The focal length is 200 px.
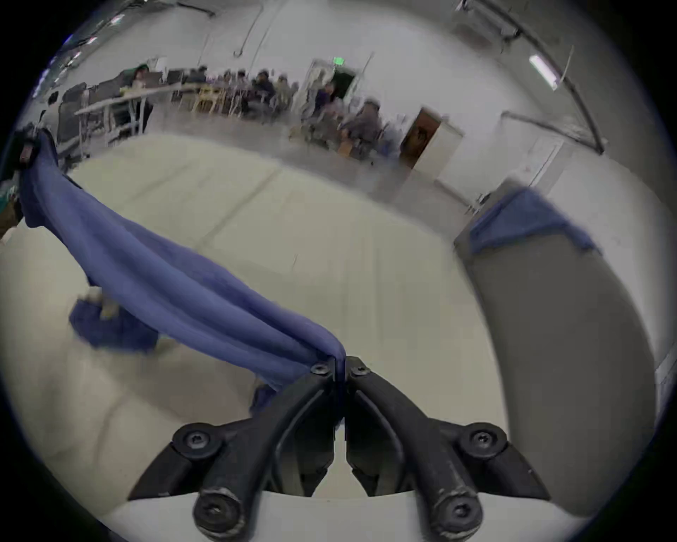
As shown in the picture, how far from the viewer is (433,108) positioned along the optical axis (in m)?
4.337

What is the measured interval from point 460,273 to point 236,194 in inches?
32.91

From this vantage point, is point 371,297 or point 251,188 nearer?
point 371,297

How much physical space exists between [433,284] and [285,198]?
1.723 ft

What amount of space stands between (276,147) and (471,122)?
246.90 inches

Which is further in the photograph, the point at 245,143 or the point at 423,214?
the point at 423,214

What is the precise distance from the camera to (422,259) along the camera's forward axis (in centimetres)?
64.6

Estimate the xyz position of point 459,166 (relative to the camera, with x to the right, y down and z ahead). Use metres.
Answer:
(4.146, -3.583, 5.464)

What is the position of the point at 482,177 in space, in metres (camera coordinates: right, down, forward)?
(5.190, -3.372, 5.463)

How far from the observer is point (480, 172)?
5367 mm

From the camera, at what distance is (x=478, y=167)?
527.6 cm

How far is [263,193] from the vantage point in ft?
1.810

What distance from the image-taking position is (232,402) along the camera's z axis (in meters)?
0.221

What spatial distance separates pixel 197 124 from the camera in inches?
85.64

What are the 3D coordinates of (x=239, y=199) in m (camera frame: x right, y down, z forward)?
(-0.274, -0.198, 0.493)

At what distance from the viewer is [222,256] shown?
361 millimetres

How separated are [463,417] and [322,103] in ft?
12.935

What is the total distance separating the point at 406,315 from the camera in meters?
0.444

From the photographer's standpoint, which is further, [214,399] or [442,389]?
[442,389]

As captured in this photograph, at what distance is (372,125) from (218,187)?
3.646 meters

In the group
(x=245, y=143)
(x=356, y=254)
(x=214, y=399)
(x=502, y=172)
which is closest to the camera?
(x=214, y=399)

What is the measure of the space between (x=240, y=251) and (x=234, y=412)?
11.89 inches

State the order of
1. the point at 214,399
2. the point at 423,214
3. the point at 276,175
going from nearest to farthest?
the point at 214,399
the point at 276,175
the point at 423,214
